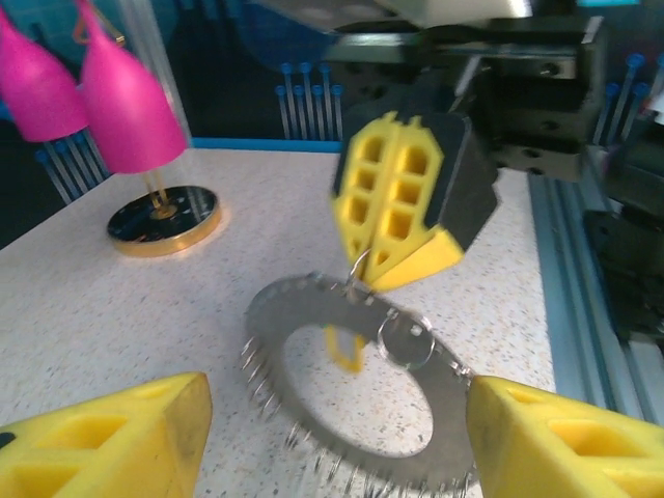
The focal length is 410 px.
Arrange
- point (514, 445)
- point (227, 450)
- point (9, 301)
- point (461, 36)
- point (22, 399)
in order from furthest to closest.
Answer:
point (9, 301) > point (22, 399) > point (227, 450) > point (461, 36) > point (514, 445)

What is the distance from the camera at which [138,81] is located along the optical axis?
0.366m

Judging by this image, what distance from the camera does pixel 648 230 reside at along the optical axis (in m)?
0.359

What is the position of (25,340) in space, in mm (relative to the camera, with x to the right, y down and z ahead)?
(-321, 97, 418)

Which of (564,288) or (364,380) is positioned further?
(564,288)

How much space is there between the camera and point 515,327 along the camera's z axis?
370 millimetres

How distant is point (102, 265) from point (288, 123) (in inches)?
17.16

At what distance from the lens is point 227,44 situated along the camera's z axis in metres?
0.726

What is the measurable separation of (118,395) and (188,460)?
0.020m

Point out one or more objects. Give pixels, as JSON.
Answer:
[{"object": "keyring", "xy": [272, 312]}]

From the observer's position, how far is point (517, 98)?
0.473ft

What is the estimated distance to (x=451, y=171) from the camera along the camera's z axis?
0.436 ft

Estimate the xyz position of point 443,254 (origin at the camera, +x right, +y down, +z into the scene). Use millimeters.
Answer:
(41, 2, 150)

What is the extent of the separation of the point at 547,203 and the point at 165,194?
1.677 feet

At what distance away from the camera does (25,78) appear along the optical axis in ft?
1.493

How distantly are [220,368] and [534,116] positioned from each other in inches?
12.75

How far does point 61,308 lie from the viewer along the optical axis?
455mm

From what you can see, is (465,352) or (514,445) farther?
(465,352)
